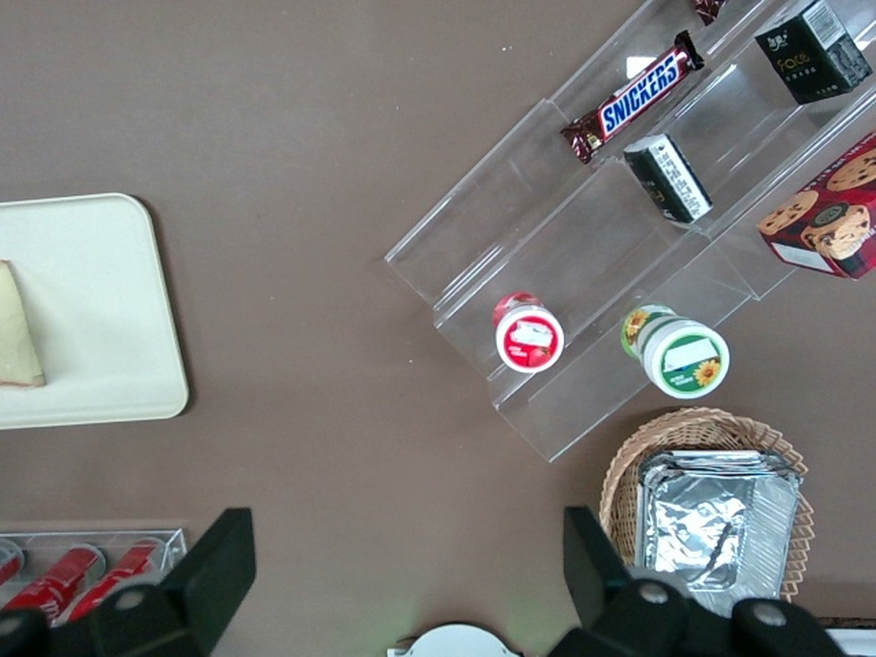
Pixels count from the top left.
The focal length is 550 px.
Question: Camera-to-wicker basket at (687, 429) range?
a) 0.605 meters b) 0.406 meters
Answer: a

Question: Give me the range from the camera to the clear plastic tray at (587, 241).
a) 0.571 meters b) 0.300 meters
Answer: a

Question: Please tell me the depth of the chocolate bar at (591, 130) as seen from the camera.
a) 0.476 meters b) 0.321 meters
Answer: a

